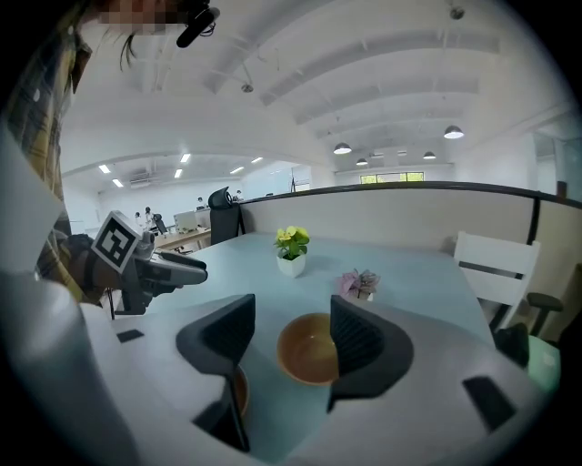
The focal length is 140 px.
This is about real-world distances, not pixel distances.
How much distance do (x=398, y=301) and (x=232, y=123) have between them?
153.67 inches

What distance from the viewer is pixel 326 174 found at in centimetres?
550.2

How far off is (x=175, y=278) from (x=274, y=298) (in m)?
0.231

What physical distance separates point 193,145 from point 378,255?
11.093ft

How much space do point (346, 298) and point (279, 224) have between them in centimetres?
82.7

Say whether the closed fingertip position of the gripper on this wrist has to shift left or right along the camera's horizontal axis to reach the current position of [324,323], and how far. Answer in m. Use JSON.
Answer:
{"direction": "right", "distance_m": 0.062}

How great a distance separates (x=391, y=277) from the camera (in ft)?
1.079

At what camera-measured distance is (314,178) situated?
16.772ft

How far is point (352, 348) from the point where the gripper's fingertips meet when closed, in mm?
64

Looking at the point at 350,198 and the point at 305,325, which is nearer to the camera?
the point at 305,325

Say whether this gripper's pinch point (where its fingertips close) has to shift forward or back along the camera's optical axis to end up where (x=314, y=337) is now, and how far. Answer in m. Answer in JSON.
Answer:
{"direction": "forward", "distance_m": 0.092}

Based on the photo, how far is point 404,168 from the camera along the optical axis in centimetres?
412.0

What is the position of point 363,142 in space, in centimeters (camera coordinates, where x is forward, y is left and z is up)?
(446.4, -280.1, 341.0)

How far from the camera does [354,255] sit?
492mm

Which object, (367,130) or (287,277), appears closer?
(287,277)

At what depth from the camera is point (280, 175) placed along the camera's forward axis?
5.142 m

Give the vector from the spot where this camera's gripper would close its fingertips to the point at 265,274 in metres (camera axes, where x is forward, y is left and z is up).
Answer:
(0.340, 0.079, -0.098)

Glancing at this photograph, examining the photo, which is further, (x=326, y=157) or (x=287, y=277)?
(x=326, y=157)

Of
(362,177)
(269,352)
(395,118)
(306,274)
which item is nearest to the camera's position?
(269,352)

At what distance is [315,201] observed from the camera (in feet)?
2.282

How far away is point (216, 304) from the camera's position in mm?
69

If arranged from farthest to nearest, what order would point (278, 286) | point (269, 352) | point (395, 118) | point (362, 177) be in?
point (362, 177) → point (395, 118) → point (278, 286) → point (269, 352)

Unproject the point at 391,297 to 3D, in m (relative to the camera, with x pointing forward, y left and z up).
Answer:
(0.262, -0.236, -0.159)

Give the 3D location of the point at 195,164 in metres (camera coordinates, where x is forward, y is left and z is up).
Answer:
(4.260, 3.598, 2.466)

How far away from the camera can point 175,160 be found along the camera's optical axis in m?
3.550

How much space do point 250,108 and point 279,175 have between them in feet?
8.680

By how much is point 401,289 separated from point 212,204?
1393 mm
